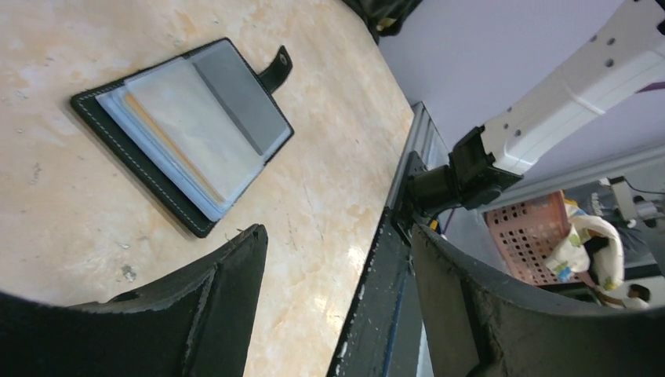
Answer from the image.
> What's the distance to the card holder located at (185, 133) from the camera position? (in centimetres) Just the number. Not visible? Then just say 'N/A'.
21.8
